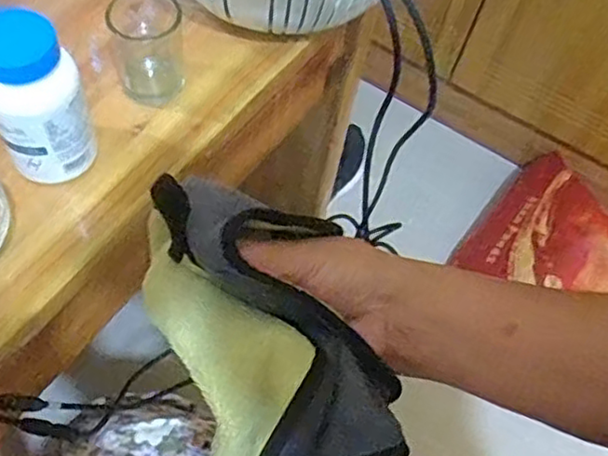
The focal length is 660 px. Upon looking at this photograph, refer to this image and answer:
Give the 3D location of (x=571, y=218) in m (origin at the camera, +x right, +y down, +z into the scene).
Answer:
(0.452, -0.015, 1.172)

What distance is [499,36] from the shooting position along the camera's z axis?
3.952ft

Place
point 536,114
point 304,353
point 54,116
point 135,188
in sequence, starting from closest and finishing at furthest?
1. point 304,353
2. point 54,116
3. point 135,188
4. point 536,114

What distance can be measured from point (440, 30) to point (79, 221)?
1.005 meters

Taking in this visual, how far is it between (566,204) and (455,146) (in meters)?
0.304

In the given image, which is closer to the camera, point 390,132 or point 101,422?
point 101,422

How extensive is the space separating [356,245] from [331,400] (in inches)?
3.26

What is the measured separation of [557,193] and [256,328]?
1029 mm

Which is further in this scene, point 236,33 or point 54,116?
point 236,33

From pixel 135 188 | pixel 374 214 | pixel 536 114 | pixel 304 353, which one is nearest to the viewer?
pixel 304 353

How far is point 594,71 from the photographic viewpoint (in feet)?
3.791

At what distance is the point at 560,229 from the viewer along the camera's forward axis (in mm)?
1157

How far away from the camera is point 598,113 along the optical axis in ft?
3.962

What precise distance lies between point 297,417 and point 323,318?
0.167 ft

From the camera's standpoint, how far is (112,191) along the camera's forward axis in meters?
0.464

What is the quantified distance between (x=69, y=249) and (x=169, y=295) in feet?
0.557

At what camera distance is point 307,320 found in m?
0.309

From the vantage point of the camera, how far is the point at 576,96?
3.965ft

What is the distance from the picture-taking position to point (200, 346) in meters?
0.288

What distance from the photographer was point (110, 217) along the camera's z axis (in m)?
0.458

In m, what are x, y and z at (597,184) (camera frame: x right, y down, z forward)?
(0.554, -0.080, 1.317)

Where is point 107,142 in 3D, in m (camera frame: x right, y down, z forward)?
(-0.144, -0.063, 0.480)
